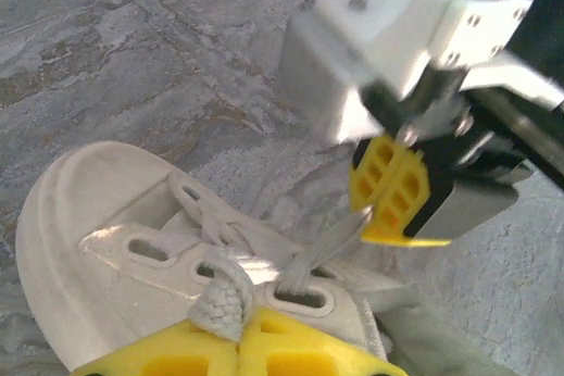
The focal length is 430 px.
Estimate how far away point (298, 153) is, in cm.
29.5
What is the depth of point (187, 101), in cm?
30.9
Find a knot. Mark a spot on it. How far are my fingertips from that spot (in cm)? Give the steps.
Where the fingertips would meet: at (237, 332), depth ~ 9.3 cm
Knot: at (224, 306), depth ~ 8.5 cm
Ahead = object depth - fingertip depth = 8.5 - 9.3 = -0.8 cm
Right of the fingertips ~ -0.3 cm
Down from the fingertips ~ -0.8 cm
Distance = sqrt(ahead**2 + right**2 + down**2) = sqrt((-0.8)**2 + (-0.3)**2 + (-0.8)**2) = 1.2 cm
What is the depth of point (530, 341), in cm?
24.1
